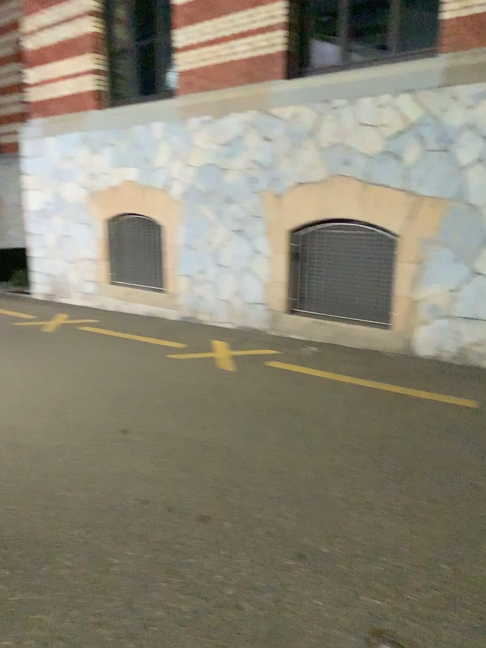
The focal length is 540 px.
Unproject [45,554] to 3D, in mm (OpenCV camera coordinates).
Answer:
(-923, 1116, 2527)

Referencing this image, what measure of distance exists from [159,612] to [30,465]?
163 cm

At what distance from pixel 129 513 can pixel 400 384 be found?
2675 mm

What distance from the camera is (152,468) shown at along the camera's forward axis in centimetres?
331

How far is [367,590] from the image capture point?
2.21 meters

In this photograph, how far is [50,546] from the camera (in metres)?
2.58

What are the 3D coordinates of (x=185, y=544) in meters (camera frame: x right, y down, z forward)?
(-0.27, 1.08, 2.56)

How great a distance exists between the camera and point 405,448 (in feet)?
11.4

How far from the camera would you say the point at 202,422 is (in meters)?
3.95

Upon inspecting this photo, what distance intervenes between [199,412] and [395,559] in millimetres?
2040

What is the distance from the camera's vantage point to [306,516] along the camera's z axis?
2.75 metres

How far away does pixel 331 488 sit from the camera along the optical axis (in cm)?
300

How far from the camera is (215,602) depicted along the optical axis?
218 cm

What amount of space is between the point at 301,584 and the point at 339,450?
1279mm

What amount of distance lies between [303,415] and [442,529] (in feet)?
5.06

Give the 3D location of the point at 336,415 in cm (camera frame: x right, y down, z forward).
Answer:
(71, 73, 402)

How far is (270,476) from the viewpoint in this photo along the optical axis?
3168mm
